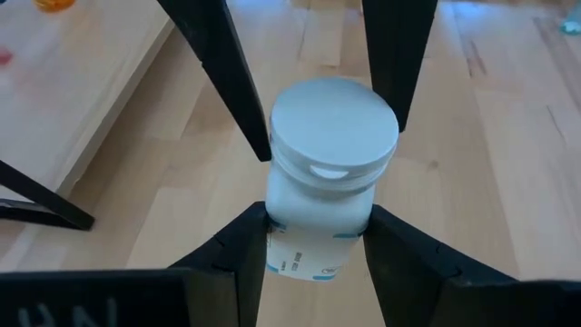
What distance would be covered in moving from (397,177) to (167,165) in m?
0.201

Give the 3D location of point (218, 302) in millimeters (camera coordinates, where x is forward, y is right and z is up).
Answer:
(48, -12, -22)

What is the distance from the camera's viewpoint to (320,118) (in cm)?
8.8

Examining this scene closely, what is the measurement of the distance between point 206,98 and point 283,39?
4.91 inches

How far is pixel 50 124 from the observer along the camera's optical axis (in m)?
0.232

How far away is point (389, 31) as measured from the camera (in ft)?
0.279

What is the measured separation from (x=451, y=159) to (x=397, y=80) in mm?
199

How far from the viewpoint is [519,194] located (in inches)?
9.33

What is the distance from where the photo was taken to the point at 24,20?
31.1 centimetres

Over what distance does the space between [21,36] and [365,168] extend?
0.388 meters

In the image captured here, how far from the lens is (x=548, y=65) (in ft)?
1.044

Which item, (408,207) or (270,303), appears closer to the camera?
(270,303)

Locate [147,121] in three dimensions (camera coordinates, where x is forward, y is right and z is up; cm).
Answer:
(28.9, -14.4, 4.4)

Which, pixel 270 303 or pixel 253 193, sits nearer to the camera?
pixel 270 303

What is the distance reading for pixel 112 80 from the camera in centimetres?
25.8

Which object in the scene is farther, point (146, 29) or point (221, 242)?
point (146, 29)

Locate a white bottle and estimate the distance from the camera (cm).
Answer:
[329, 182], 8.3 cm

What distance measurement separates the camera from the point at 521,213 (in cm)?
22.9
